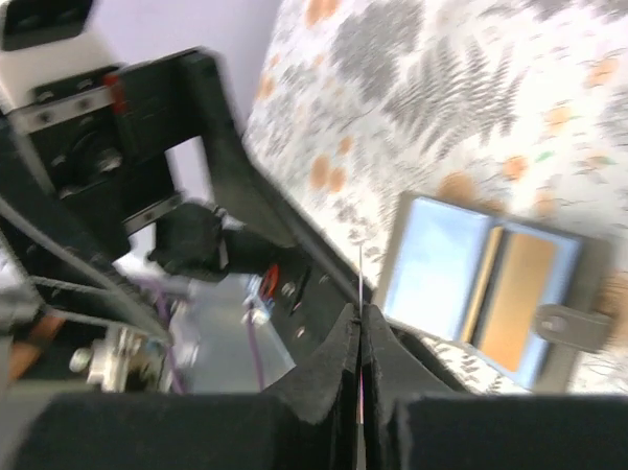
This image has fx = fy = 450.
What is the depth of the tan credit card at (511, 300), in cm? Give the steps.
Physical span ≈ 8.5 cm
Endpoints: (492, 359), (534, 236)
Span in the image = √((534 - 492)² + (359 - 236)²) = 130 px
Depth = focal length × physical span / span in the image = 450 × 8.5 / 130 = 29.4 cm
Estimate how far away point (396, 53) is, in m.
0.431
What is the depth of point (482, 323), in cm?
31.2
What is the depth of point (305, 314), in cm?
52.3
